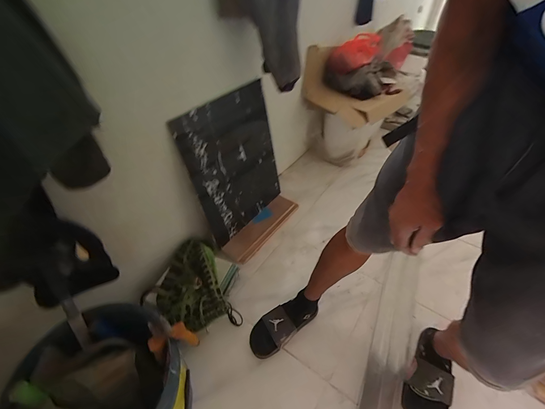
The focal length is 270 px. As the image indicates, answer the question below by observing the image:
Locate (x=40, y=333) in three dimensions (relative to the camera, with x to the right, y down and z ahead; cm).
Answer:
(-54.8, 30.5, 63.3)

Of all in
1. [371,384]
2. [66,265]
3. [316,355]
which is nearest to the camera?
[66,265]

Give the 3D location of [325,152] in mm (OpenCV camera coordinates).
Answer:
(313, -308, 1594)

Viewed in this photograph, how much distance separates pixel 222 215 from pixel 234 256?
16.9 cm

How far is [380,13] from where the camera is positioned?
1.473 metres

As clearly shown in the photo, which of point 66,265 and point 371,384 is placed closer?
point 66,265

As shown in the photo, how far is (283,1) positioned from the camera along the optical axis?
29.56 inches

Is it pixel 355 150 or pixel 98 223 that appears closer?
pixel 98 223

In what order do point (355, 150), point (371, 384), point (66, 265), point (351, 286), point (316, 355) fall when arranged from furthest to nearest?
point (355, 150) → point (351, 286) → point (316, 355) → point (371, 384) → point (66, 265)

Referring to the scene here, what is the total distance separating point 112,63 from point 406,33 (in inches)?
65.28

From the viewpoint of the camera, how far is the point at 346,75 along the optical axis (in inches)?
52.09

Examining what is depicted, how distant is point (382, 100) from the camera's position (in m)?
1.263

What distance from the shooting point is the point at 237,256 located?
1.059 meters

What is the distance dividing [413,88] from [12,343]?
7.666ft

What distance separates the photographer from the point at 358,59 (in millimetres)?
1343

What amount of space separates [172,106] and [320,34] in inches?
32.24

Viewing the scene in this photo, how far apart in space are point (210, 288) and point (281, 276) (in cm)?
29.3

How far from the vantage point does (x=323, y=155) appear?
158.5 centimetres

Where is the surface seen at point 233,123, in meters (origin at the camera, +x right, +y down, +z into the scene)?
(-0.136, -0.285, 0.939)

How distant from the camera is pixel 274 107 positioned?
119.0 cm

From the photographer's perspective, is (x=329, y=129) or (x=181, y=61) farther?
(x=329, y=129)

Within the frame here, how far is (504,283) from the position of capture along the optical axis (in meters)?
0.415

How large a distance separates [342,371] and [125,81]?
1.084 meters
